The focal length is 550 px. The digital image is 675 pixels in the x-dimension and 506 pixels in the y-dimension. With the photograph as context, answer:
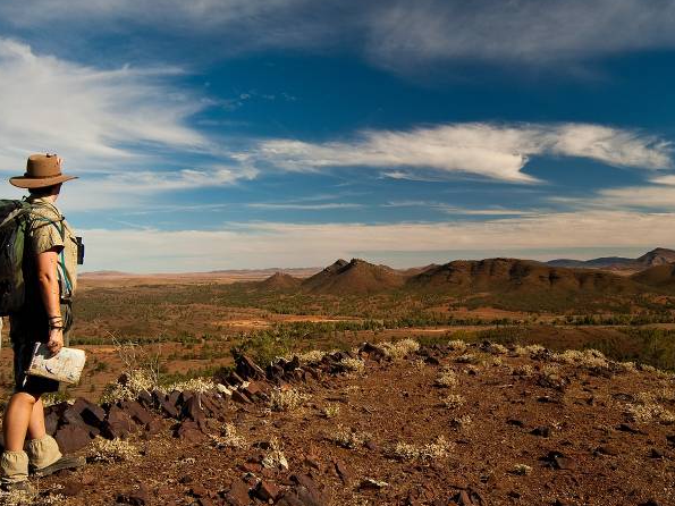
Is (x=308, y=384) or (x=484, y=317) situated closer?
(x=308, y=384)

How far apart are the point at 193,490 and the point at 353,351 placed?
8.13 metres

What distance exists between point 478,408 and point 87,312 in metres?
73.0

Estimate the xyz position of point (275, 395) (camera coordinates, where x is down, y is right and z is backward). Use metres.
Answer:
(2.23, -0.91, -8.65)

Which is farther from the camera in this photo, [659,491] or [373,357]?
[373,357]

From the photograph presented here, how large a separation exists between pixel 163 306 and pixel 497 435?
79.1 meters

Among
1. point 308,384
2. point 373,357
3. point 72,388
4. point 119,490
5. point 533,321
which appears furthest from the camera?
point 533,321

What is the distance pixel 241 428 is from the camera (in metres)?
7.40

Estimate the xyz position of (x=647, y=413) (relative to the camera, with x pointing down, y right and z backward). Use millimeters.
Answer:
(2605, 4980, -8275)

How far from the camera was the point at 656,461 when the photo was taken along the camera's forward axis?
6.70 metres

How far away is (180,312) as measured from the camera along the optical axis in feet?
241

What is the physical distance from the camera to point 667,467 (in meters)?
6.48

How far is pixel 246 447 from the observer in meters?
6.72

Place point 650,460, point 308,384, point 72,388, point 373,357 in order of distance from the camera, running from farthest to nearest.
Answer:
point 72,388 → point 373,357 → point 308,384 → point 650,460

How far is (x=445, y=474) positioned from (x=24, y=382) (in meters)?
4.40

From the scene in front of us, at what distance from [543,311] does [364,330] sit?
106ft

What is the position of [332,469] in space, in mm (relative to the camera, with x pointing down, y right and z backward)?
(2479, -20, -6282)

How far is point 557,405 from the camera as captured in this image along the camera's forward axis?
8.91 meters

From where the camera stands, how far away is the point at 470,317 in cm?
6521

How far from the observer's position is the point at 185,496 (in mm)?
5322

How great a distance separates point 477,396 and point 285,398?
11.1 ft

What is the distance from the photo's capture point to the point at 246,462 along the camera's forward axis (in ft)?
20.5

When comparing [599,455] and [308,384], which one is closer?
[599,455]
